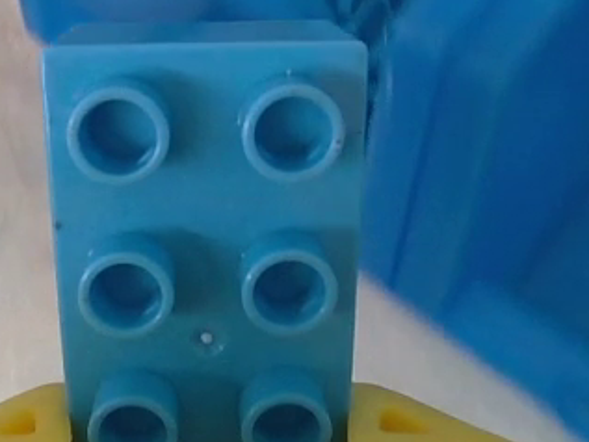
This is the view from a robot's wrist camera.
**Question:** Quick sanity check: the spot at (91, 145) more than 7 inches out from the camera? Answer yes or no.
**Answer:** No.

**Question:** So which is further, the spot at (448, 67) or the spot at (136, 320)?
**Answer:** The spot at (448, 67) sits farther back.

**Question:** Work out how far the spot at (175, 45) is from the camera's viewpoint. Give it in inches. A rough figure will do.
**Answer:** That's 3 inches.

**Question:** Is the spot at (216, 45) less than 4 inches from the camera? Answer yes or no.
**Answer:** Yes.

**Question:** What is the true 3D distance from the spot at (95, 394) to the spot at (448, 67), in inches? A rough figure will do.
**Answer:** Looks like 3 inches.

